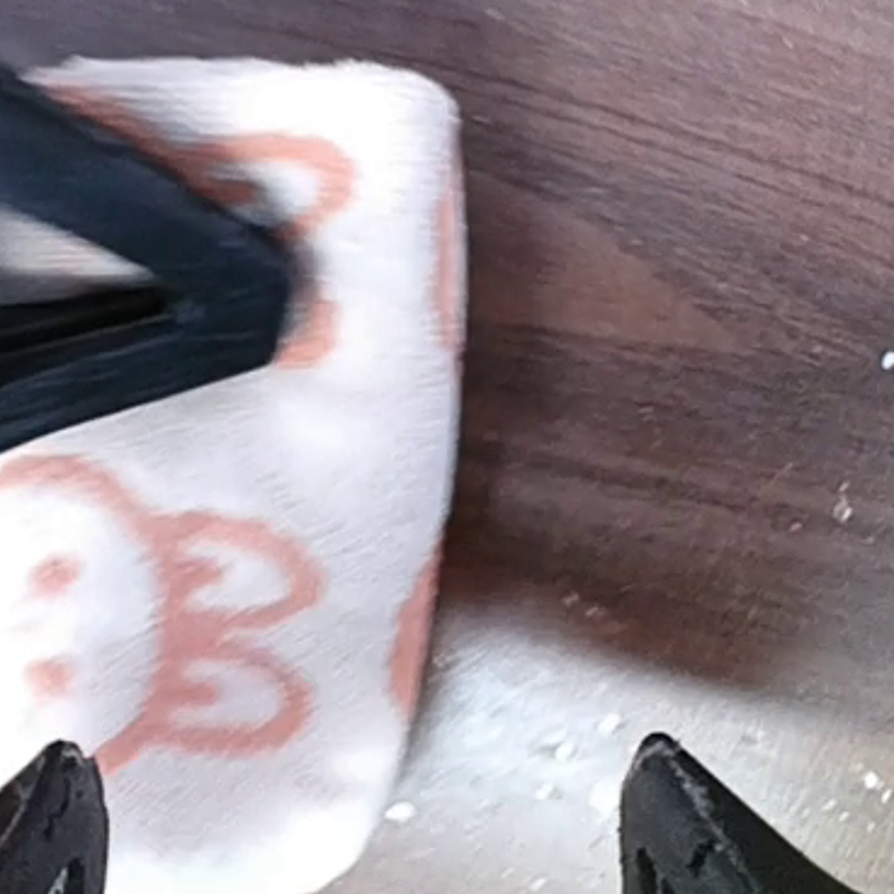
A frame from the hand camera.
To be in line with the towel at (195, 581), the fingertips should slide 23 millimeters to the left.
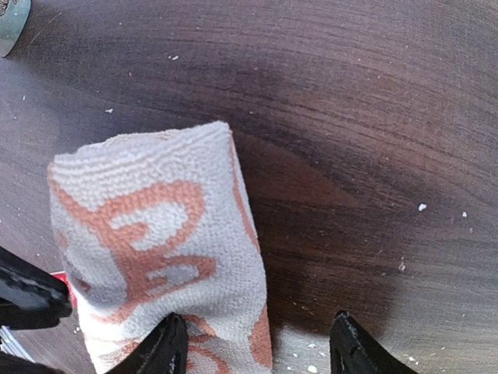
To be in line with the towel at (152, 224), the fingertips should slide 23 millimeters to the left.
